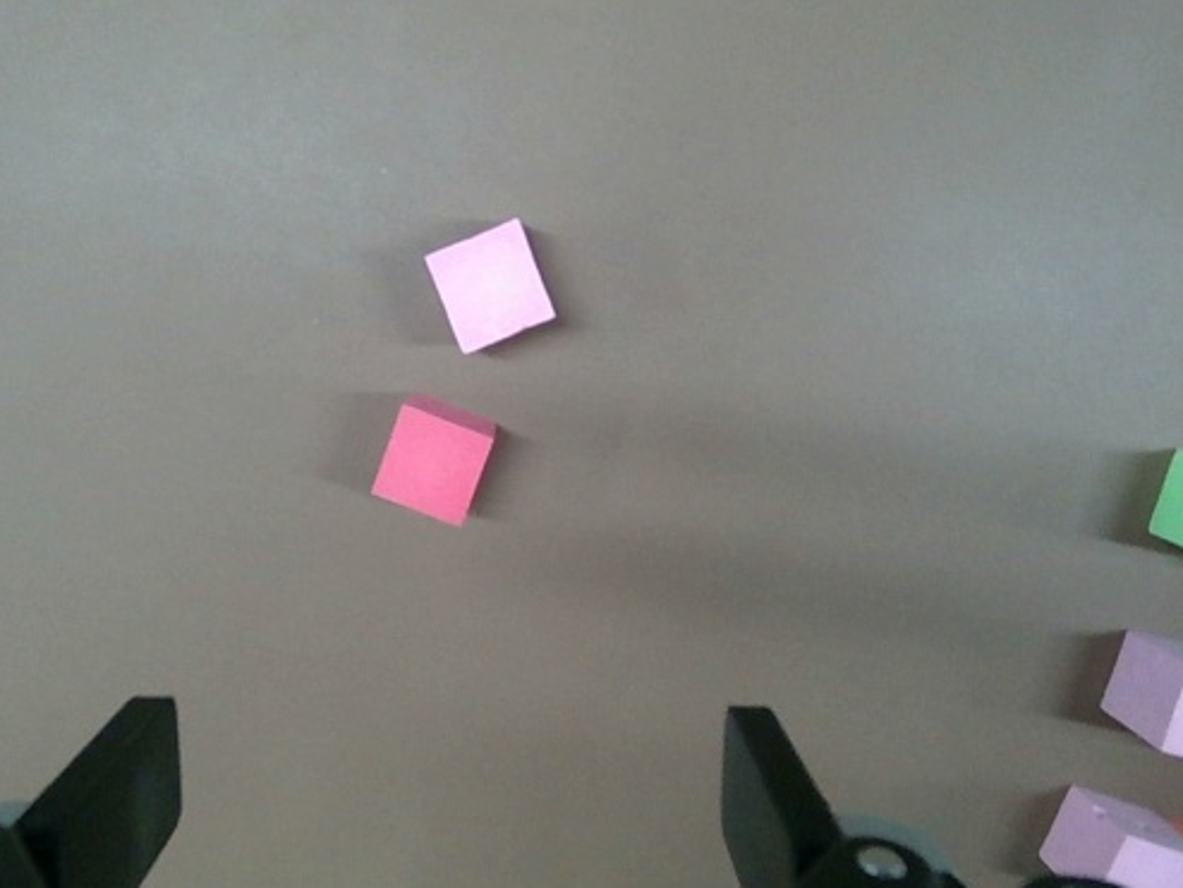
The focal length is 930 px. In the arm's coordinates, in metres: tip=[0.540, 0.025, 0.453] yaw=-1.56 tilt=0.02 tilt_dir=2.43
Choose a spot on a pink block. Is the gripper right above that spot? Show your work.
Pink block: pixel (489, 281)
Where the gripper would land: (505, 427)
Offset right in the picture ≈ -0.006 m
Offset up in the picture ≈ 0.095 m
Picture right, in the arm's axes = (cos(yaw), sin(yaw)) = (cos(-1.56), sin(-1.56)) = (0.011, -1.000)
Picture up, in the arm's axes = (-sin(yaw), cos(yaw)) = (1.000, 0.011)
Move = offset right * picture right + offset up * picture up = -0.006 * (0.011, -1.000) + 0.095 * (1.000, 0.011) = (0.095, 0.007) m
New position = tip + move = (0.540, 0.025) + (0.095, 0.007) = (0.635, 0.032) m
Length of the move = sqrt(0.095^2 + 0.007^2) = 0.095 m
Lined up (within 0.02 m)? 0.095 >= 0.02, so no
